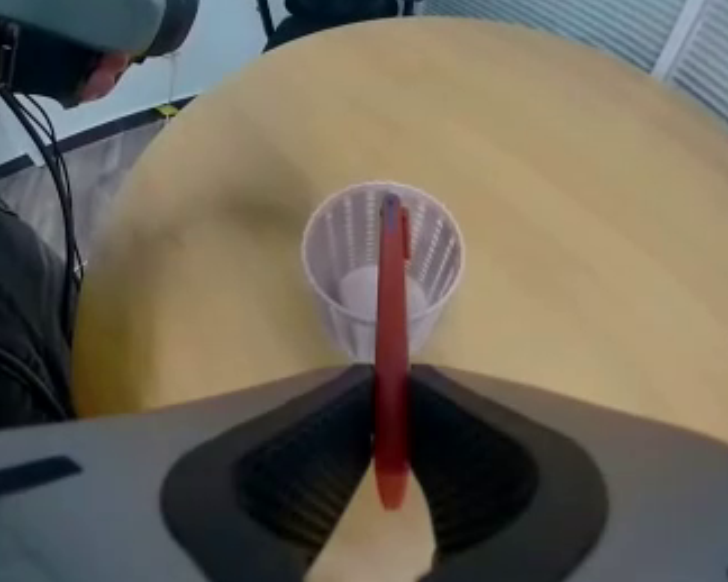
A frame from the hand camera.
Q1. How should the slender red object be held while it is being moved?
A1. Firmly, around its middle

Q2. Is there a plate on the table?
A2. No, there is no plate on the table.

Q3. Need the farther of the red pen at (389,299) and the spot at (124,115) from the camera.
A3. The spot at (124,115).

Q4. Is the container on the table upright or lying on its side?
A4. Upright

